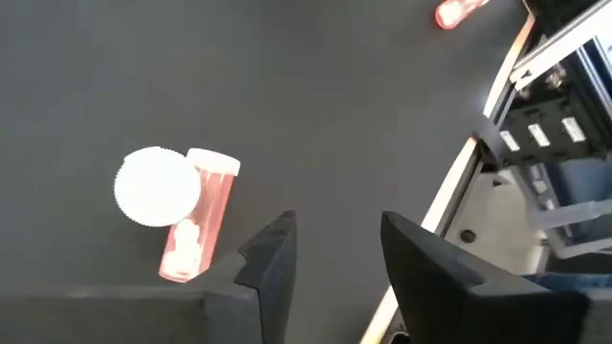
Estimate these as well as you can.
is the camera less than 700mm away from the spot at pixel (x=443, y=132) Yes.
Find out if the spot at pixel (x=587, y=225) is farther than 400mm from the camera Yes.
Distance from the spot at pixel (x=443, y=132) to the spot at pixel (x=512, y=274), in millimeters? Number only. 228
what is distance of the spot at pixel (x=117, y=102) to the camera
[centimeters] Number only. 15.2
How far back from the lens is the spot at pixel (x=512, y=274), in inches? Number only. 2.5
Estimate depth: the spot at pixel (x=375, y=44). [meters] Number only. 0.242
